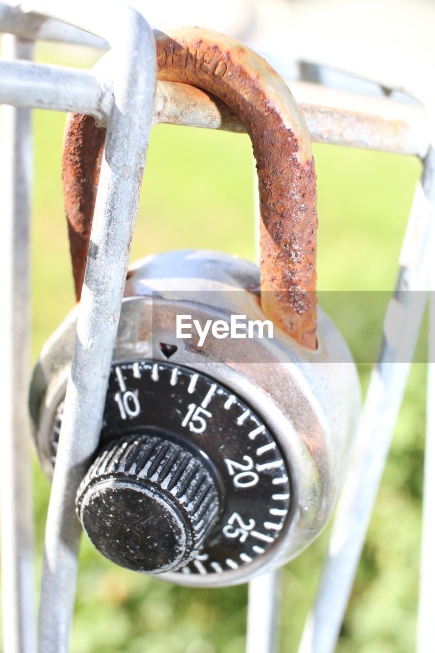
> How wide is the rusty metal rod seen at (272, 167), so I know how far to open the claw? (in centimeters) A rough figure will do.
~4 cm.
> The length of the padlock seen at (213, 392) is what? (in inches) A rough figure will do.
~3 in.
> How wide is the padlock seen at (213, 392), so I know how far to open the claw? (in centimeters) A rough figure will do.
~4 cm.
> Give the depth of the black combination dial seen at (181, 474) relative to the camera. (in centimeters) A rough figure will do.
~14 cm.
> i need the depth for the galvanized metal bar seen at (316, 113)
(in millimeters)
~134 mm.
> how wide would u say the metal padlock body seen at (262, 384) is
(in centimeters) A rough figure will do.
~4 cm.
